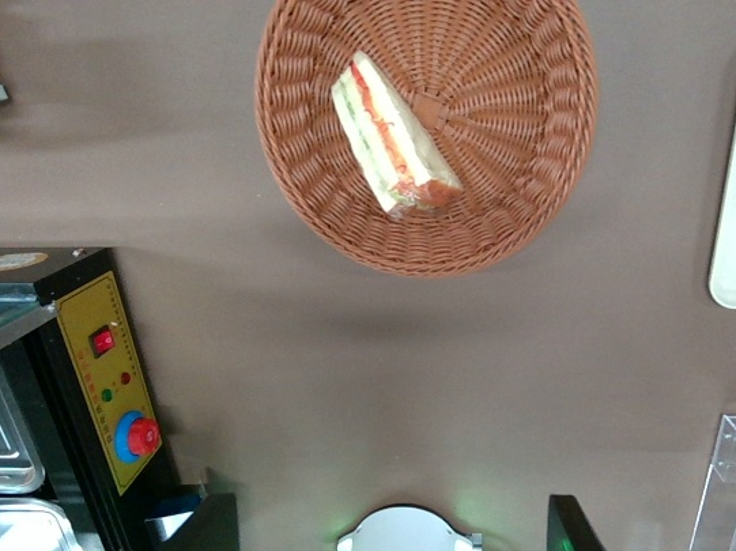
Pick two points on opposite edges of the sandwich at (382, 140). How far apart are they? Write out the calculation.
True size ≈ 5.9 cm
Edges: (356, 158), (416, 119)
Apparent size = √((416 − 356)² + (158 − 119)²) = 72 px
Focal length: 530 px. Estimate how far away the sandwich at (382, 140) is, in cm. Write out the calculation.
Distance = focal length × true size ÷ apparent size = 530 × 5.9 ÷ 72 = 43.4 cm
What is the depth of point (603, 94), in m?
0.487
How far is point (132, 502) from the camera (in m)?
0.606
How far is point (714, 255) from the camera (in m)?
0.546
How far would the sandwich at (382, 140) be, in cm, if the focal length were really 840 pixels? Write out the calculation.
Distance = focal length × true size ÷ apparent size = 840 × 5.9 ÷ 72 = 68.8 cm
